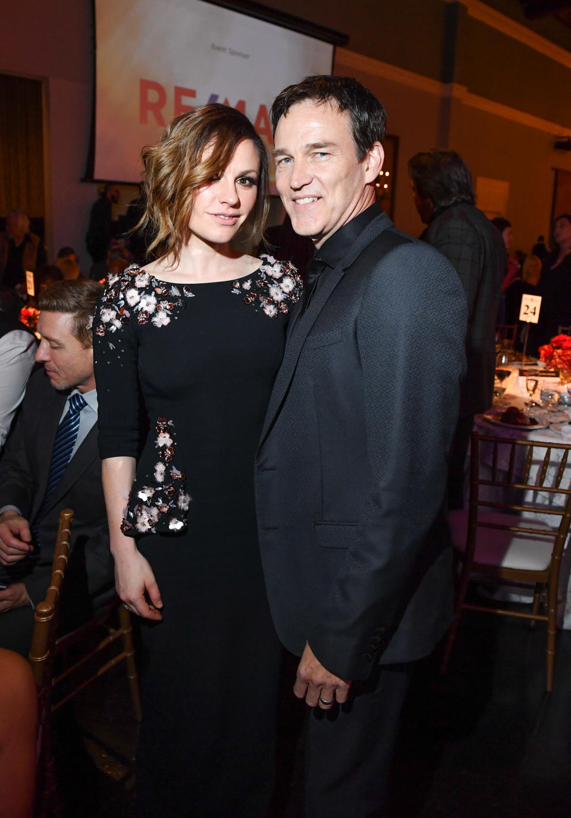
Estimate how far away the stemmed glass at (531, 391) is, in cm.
312.7
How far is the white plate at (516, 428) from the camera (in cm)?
260.9
